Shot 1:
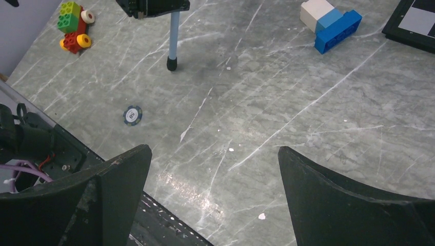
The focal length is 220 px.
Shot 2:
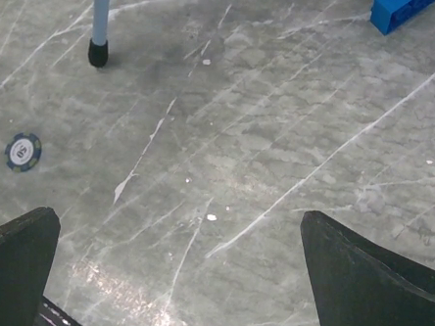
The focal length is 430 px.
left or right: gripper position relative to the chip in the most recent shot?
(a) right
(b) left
(a)
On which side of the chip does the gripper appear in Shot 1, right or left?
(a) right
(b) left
(a)
